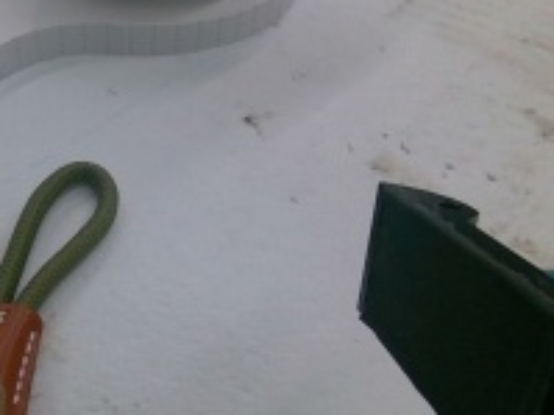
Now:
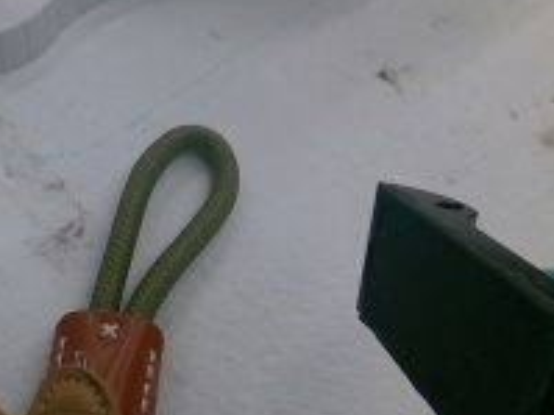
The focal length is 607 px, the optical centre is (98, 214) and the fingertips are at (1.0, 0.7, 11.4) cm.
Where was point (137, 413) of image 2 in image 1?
[16, 378]
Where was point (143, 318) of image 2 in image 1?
[28, 308]
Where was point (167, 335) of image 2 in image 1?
[49, 323]
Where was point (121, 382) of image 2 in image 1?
[6, 357]
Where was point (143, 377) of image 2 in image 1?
[22, 352]
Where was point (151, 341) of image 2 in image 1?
[32, 325]
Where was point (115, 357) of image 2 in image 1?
[2, 337]
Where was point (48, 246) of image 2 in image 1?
out of view
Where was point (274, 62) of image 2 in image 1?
[158, 112]
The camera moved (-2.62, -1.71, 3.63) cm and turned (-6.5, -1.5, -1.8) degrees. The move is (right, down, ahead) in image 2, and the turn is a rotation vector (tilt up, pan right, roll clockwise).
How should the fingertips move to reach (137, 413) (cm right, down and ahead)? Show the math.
Match in image 1: (16, 378)
Lens distortion: small
Corrected for the turn = (16, 378) rotated by (6.5, 1.5, 1.8) degrees = (30, 303)
Parallax in y = 303 - 413 = -110 px
Pixels from centre = 303 - 214 = 89 px
Depth = (focal length * move down - pixels from centre * move ahead) / parallax = (607 * (-1.71) - 89 * 3.63) / (-110) = (-1037.97 - 323.07) / (-110) = -1361.04 / (-110) = 12.4 cm
Right of the camera = (x - centre x) * depth / focal length = (137 - 98) * 12.4 / 607 = 0.8 cm
Down from the camera = (y - centre y) * depth / focal length = (413 - 214) * 12.4 / 607 = 4.1 cm
From the fingertips = (right, down, depth) - fingertips = (0.8, 4.1, 12.4) - (1.0, 0.7, 11.4) = (-0.2, 3.4, 1.0) cm
Between the fingers? no
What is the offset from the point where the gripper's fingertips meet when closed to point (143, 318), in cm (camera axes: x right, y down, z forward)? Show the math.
Match in image 1: (28, 308)
Lens distortion: small
Corrected for the turn = (28, 308) rotated by (6.5, 1.5, 1.8) degrees = (43, 236)
Parallax in x = 43 - 143 = -100 px
Pixels from centre = 43 - 98 = -55 px
Depth = (focal length * move right - pixels from centre * move ahead) / parallax = (607 * (-2.62) - (-55) * 3.63) / (-100) = (-1590.34 - (-199.65)) / (-100) = -1390.69 / (-100) = 13.9 cm
Right of the camera = (x - centre x) * depth / focal length = (143 - 98) * 13.9 / 607 = 1.0 cm
Down from the camera = (y - centre y) * depth / focal length = (318 - 214) * 13.9 / 607 = 2.4 cm
From the fingertips = (right, down, depth) - fingertips = (1.0, 2.4, 13.9) - (1.0, 0.7, 11.4) = (0.0, 1.7, 2.5) cm
Between the fingers? no
